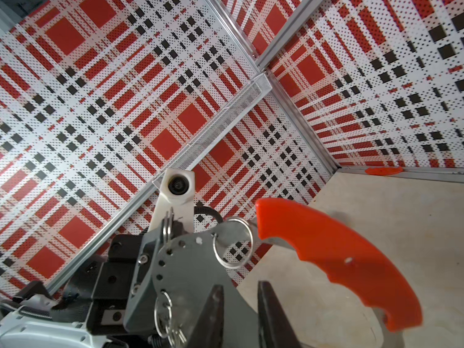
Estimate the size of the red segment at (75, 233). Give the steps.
True size ≈ 6.7 cm
Edges: (69, 241), (84, 223)
Apparent size = √((84 − 69)² + (241 − 223)²) = 23 px
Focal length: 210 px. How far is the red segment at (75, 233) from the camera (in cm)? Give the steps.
Distance from the camera = focal length × true size / apparent size = 210 × 6.7 / 23 = 61.2 cm
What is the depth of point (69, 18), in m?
0.575
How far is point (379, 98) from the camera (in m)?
0.499
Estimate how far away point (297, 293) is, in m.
0.512
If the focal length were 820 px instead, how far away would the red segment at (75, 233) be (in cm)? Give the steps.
Distance from the camera = focal length × true size / apparent size = 820 × 6.7 / 23 = 238.9 cm
